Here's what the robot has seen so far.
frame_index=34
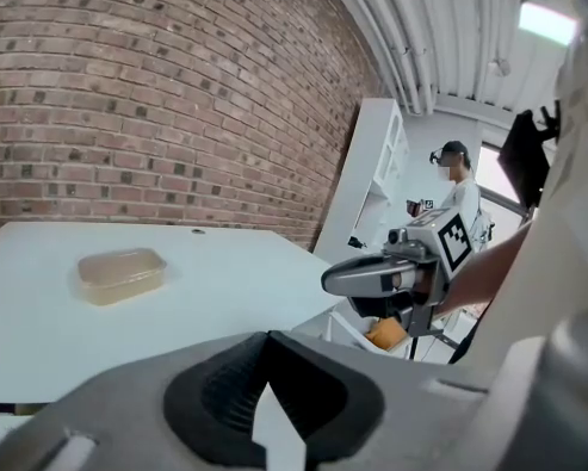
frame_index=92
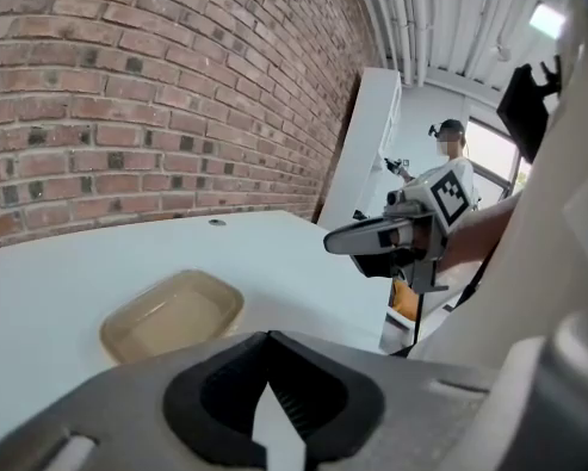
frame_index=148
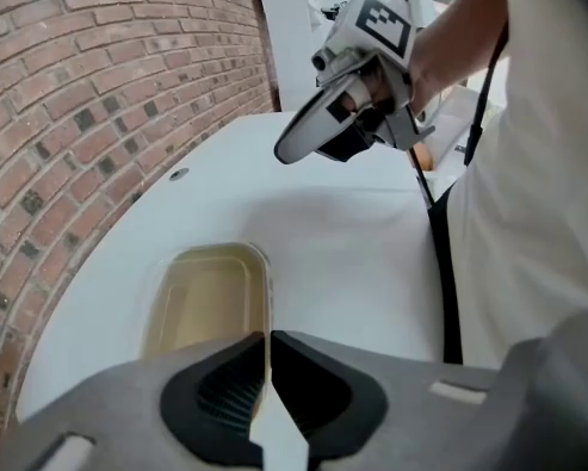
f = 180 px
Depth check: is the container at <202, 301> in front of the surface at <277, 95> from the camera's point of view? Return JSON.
{"answer": true}

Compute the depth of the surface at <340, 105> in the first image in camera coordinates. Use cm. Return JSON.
{"answer_cm": 114.9}

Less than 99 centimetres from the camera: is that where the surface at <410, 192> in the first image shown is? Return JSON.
{"answer": false}

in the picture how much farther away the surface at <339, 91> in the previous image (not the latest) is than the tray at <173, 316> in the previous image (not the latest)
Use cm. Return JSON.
{"answer_cm": 81.6}

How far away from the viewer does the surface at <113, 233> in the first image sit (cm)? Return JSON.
{"answer_cm": 40.7}

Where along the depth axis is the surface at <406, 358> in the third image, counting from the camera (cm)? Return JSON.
{"answer_cm": 14.0}

